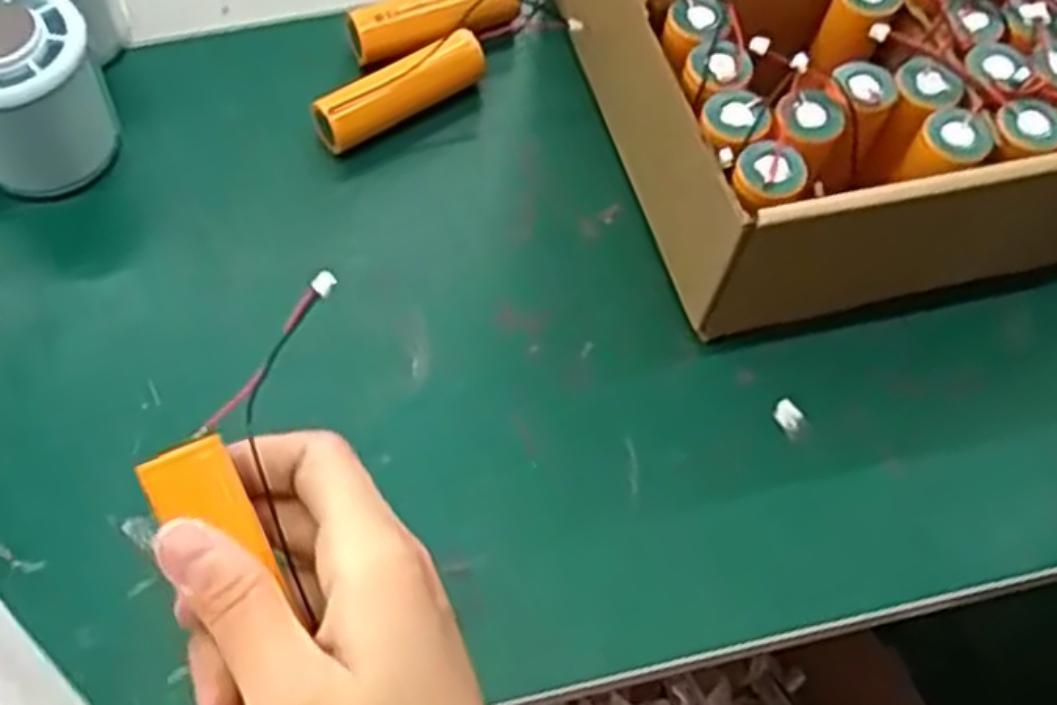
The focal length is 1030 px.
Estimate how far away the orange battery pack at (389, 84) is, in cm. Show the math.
Edge pixels: (318, 134), (482, 48)
True span ~ 7.4 cm
Span in the image = sqrt((482 - 318)**2 + (134 - 48)**2) = 185 px
Depth = focal length * true span / span in the image = 1030 * 7.4 / 185 = 41.2 cm
